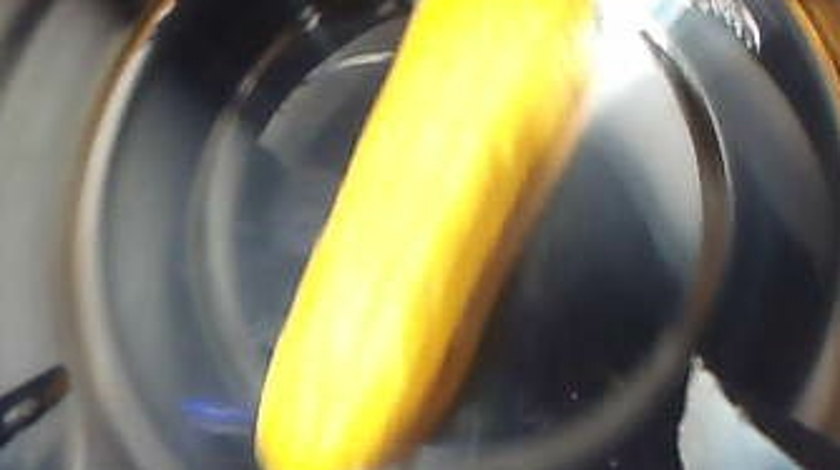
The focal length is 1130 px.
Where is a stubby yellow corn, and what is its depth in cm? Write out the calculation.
Location: (466, 144)
Edges: (338, 193), (506, 265)
Apparent size = sqrt((506 - 338)^2 + (265 - 193)^2) = 183 px
Actual size: about 4.0 cm
Distance = focal length * actual size / apparent size = 1130 * 4.0 / 183 = 24.7 cm
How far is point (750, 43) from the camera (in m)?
0.272
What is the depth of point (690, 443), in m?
0.108
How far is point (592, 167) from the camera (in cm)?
28.6
